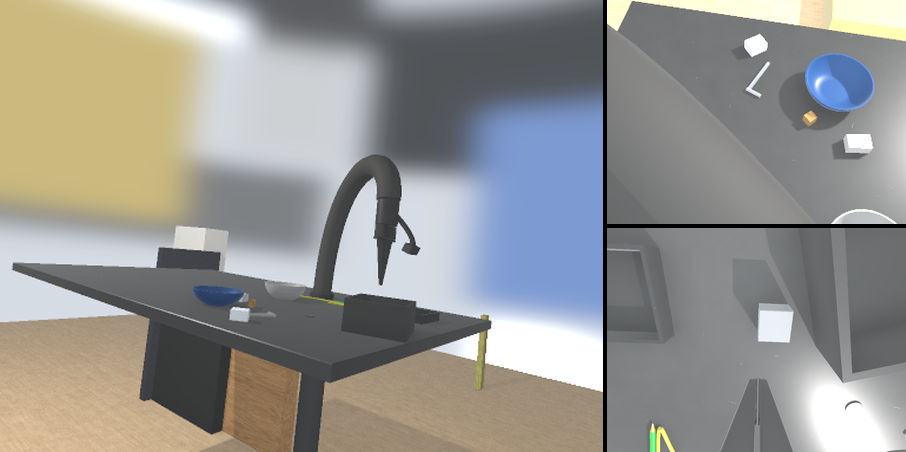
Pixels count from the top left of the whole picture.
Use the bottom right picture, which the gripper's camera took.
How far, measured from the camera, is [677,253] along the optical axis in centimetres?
16.9

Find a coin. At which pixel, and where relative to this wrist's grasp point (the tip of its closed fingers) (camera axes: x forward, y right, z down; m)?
[853,408], offset (0.135, 0.144, 0.074)

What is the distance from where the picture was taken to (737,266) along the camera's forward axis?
6.83 inches

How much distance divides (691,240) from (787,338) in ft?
0.446

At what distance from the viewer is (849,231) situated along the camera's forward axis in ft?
0.519

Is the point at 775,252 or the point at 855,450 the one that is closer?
the point at 775,252

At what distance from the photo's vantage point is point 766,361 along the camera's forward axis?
0.219 metres

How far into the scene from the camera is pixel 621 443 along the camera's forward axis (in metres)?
0.286

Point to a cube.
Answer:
(775, 322)

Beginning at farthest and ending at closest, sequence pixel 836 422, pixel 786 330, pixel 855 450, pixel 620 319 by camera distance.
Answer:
pixel 855 450, pixel 836 422, pixel 620 319, pixel 786 330

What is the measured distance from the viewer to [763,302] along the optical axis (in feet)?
0.617

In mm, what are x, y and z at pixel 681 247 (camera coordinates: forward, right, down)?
(167, -75, -93)

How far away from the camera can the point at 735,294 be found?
185 mm

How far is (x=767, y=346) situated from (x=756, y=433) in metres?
0.158

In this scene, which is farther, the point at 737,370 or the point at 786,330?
the point at 737,370

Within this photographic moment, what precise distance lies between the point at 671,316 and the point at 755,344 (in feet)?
0.343

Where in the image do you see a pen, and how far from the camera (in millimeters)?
(652, 439), 269 millimeters

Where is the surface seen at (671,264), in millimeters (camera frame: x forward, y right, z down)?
(173, -88, -79)

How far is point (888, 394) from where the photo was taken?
240 millimetres

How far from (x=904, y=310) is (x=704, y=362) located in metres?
0.247
